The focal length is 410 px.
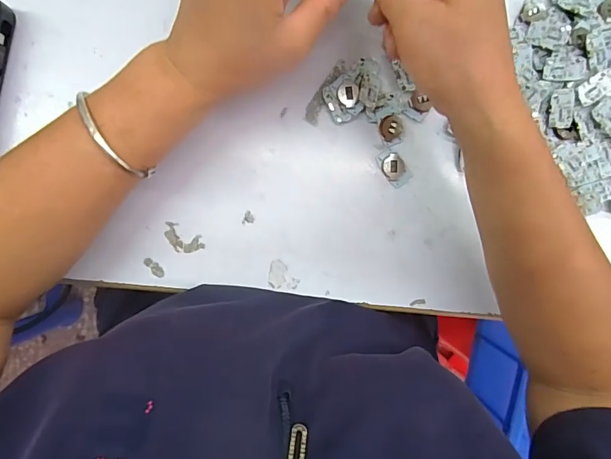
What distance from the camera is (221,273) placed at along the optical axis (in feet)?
1.044

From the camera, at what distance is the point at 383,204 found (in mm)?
331

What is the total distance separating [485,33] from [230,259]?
0.223 m

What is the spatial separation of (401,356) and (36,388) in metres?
0.196

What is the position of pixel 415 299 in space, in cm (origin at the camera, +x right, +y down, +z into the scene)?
(9.1, 5.8, 34.3)

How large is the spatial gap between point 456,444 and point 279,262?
174 millimetres

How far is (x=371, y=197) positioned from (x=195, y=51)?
169 mm

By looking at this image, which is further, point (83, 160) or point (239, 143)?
point (239, 143)

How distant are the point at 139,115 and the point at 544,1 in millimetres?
328

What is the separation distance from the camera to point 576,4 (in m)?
0.331

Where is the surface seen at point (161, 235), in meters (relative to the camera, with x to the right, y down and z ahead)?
(-0.110, 0.005, 0.311)

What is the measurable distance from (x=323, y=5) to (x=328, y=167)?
0.119m

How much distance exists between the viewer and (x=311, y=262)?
329 millimetres

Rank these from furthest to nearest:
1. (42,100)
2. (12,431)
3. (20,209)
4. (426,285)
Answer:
(426,285) > (42,100) > (20,209) > (12,431)

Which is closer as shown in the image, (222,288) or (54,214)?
(54,214)

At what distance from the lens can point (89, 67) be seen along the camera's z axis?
0.965ft

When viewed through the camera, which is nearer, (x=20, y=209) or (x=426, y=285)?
(x=20, y=209)

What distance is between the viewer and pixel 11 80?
0.289 meters

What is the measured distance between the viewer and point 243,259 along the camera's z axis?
321mm

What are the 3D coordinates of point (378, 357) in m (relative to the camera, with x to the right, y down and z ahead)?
(0.045, 0.079, 0.255)

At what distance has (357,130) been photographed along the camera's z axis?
1.061ft

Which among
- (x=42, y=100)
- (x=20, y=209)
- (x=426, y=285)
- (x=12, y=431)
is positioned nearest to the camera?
(x=12, y=431)

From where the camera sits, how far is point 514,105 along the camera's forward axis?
0.742 feet
